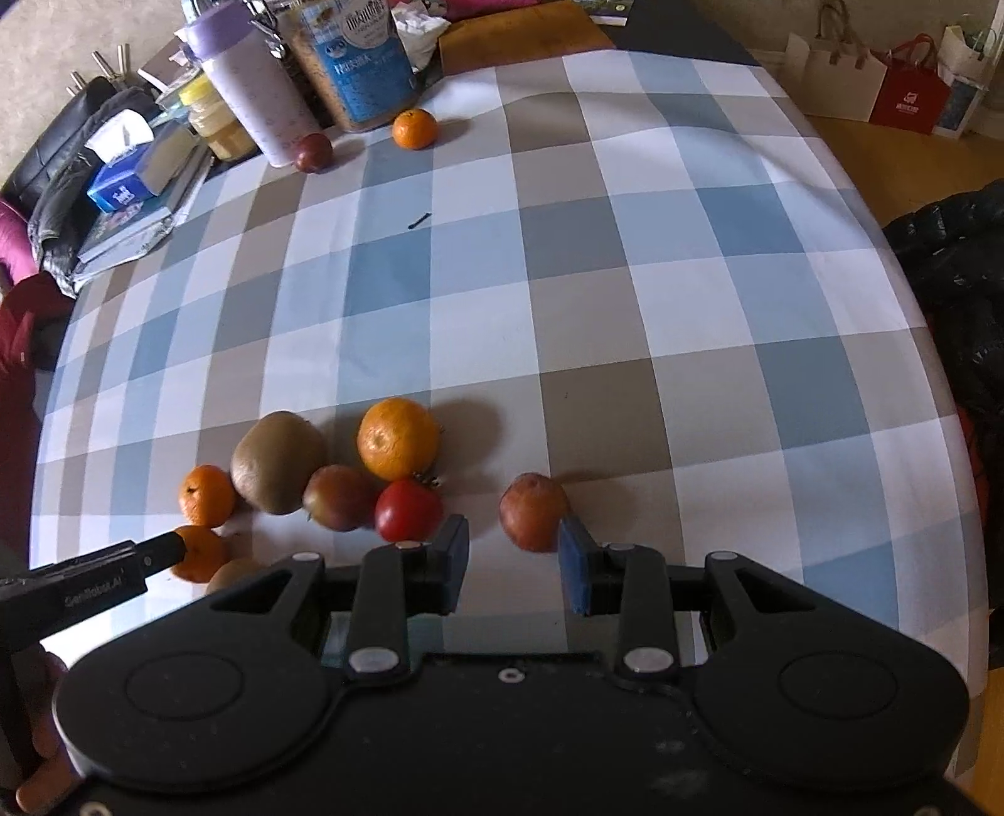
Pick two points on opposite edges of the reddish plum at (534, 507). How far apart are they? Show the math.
Actual size ≈ 3.6 cm
Edge pixels: (519, 548), (546, 476)
Size in pixels = √((546 - 519)² + (548 - 476)²) = 77 px
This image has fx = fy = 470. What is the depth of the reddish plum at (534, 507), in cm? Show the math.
Distance = focal length × actual size / size in pixels = 470 × 3.6 / 77 = 22.0 cm
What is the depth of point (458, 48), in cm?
39.1
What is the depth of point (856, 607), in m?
0.190
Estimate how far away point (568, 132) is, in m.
0.331
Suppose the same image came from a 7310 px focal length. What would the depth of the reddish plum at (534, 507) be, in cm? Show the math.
Distance = focal length × actual size / size in pixels = 7310 × 3.6 / 77 = 341.8 cm
